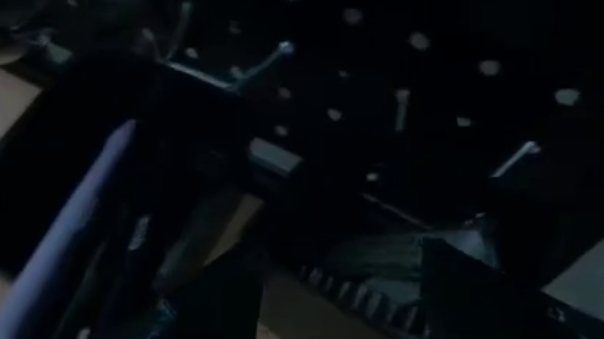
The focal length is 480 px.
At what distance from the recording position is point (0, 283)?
287 mm

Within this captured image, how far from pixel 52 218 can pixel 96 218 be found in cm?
2.4

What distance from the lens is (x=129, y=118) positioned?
0.823ft

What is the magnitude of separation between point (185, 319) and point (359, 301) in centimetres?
8.9

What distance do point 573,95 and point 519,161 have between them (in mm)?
43

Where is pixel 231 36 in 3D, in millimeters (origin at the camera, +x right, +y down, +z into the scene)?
(-38, -72, 258)

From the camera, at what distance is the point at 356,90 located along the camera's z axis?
0.798ft

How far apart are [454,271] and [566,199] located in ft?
0.558

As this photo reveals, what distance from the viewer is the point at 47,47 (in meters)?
0.349

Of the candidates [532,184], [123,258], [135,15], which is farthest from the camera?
[135,15]

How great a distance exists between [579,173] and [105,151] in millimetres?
222

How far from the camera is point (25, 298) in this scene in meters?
0.176

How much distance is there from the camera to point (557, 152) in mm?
211

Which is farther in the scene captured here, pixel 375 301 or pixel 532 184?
pixel 532 184

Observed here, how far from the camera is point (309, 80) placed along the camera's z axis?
25.4cm

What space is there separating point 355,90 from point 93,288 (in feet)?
0.493

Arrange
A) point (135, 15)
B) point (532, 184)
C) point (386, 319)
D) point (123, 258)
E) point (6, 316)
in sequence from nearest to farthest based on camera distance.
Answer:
point (386, 319), point (6, 316), point (123, 258), point (532, 184), point (135, 15)

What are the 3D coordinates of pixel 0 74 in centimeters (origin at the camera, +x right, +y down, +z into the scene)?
(-24.8, -7.8, 38.9)

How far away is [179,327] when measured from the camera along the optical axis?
2.55 inches

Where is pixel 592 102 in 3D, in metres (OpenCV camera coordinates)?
(0.114, -0.026, 0.188)

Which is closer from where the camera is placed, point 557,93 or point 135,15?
point 557,93

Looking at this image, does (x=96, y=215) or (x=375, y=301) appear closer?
(x=375, y=301)

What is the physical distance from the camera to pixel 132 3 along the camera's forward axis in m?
0.278
